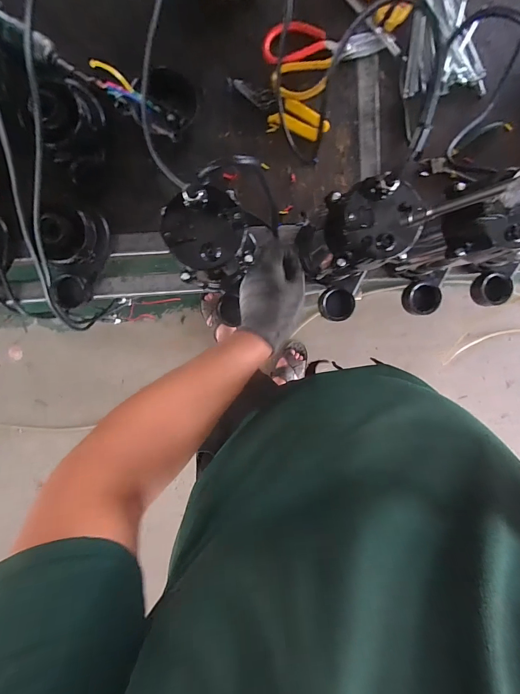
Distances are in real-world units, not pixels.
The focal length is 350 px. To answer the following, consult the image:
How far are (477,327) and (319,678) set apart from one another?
5.026ft

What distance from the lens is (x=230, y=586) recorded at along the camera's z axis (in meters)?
0.19

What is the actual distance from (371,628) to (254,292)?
0.36 metres

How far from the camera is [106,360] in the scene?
138.1cm

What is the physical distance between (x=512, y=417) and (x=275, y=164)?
151.6 cm

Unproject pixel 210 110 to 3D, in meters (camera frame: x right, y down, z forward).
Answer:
(-0.078, -0.377, 0.554)

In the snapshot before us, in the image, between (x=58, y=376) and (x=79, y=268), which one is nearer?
(x=79, y=268)

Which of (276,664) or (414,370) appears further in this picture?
(414,370)

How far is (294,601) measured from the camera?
0.17 metres

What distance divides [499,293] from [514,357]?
102.4 centimetres

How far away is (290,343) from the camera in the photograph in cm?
138.1

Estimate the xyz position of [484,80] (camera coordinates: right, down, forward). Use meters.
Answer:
(0.377, -0.447, 0.583)

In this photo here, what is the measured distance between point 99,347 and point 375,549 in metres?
1.36

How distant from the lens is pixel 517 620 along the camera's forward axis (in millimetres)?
174

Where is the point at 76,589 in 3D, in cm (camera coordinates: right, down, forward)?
(-10.7, 14.2, 20.3)

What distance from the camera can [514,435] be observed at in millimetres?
1490

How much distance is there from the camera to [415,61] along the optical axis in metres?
0.56

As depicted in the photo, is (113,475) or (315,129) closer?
(113,475)

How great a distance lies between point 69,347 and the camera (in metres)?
1.34

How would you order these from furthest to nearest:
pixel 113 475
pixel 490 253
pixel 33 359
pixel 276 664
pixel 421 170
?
pixel 33 359 → pixel 421 170 → pixel 490 253 → pixel 113 475 → pixel 276 664

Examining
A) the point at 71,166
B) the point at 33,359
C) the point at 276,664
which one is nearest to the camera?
the point at 276,664

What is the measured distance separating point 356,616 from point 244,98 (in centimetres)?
66.0

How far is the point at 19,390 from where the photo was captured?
4.401 ft
